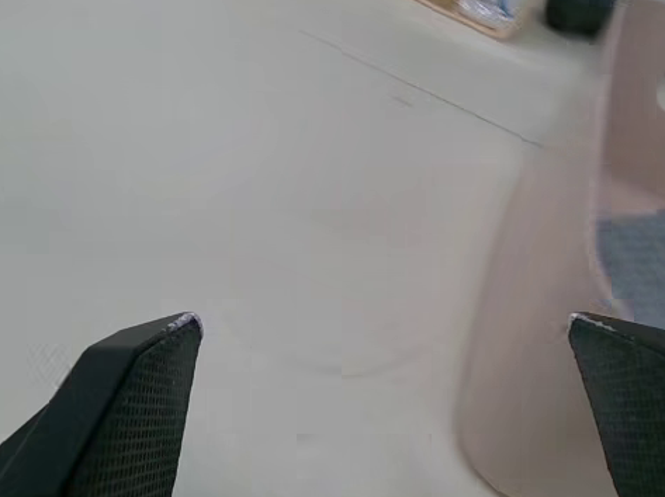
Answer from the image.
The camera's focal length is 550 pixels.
The segment joining the surface at column 634, row 494 and the surface at column 364, row 483 has a length of 10.1 centimetres.
The distance from the camera to the surface at column 364, row 483 is 16.4 centimetres.
Seen from the camera, the surface at column 120, row 413 lies at a depth of 6.6 centimetres.
A straight line from the surface at column 453, row 435 to the surface at column 120, row 413 would be 14.3 centimetres long.
The segment joining the surface at column 484, row 303 and the surface at column 409, row 13 has a length of 26.8 centimetres.
Along the camera's viewing axis, the surface at column 634, row 494 is 7.7 centimetres out.
